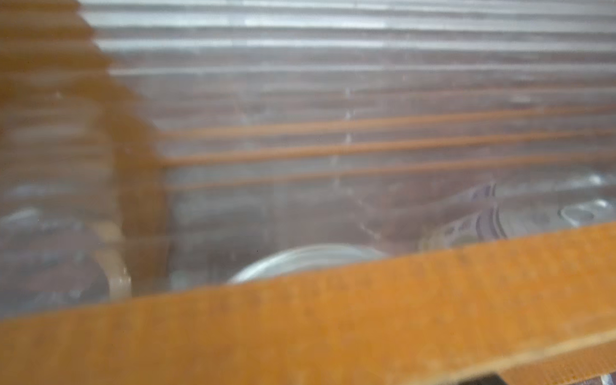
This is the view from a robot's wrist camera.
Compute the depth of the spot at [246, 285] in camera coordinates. around 4.7 centimeters
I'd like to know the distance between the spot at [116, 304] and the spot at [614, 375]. around 30.8 centimeters
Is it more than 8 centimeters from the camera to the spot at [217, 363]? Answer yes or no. no
